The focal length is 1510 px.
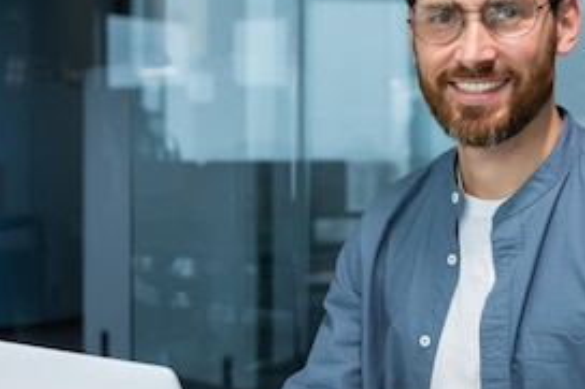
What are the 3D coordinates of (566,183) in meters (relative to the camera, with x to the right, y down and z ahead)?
(0.35, -0.01, 1.94)

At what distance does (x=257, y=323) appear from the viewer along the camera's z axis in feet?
17.0

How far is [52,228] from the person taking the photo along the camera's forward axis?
5120 mm

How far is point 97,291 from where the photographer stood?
5.17 metres

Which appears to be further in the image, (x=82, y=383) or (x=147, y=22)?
(x=147, y=22)

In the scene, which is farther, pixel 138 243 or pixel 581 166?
pixel 138 243

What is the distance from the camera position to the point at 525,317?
1.89 m

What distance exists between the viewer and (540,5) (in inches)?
76.1

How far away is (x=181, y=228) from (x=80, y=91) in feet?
1.91

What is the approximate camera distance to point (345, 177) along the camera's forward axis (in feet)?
16.6

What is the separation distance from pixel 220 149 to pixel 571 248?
3287 millimetres

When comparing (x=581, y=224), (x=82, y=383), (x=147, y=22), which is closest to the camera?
(x=82, y=383)

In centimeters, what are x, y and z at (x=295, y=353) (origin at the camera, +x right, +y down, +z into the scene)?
(1, 54, 512)

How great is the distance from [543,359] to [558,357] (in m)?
0.02

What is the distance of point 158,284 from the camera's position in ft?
17.1

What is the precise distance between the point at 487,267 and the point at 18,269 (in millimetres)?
3342

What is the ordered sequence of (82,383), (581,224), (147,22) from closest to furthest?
(82,383) → (581,224) → (147,22)

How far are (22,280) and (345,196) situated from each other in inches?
44.6

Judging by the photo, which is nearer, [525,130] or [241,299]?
[525,130]

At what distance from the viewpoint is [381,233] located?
212 cm

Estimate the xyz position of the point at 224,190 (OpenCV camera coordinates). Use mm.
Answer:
(-231, -15, 5151)

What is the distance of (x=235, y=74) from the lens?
506cm

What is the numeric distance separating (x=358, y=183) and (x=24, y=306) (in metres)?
1.21
